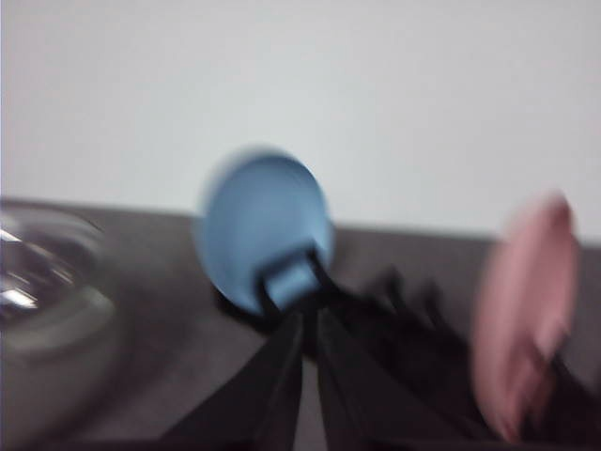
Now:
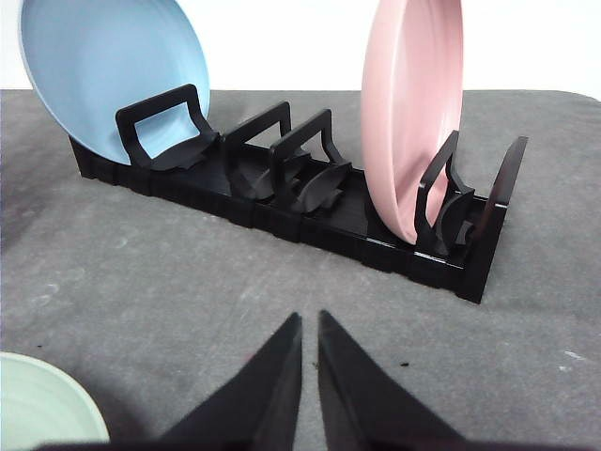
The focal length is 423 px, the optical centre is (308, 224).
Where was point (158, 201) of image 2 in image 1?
hidden
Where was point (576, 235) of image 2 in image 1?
out of view
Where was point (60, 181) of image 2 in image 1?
[200, 315]
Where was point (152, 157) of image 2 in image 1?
[276, 304]
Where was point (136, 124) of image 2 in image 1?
[267, 277]
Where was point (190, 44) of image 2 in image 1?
[316, 203]
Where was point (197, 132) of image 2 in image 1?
[314, 279]
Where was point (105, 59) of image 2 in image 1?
[250, 221]
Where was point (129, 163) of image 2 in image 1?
[258, 311]
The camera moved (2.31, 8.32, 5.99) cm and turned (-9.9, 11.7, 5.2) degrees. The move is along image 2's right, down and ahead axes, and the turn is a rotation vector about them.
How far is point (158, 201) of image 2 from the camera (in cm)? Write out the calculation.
Match in image 1: hidden, so can't triangulate
Depth: about 40.3 cm
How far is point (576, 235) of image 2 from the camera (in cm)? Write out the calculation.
Match in image 1: out of view, so can't triangulate
Depth: about 36.0 cm
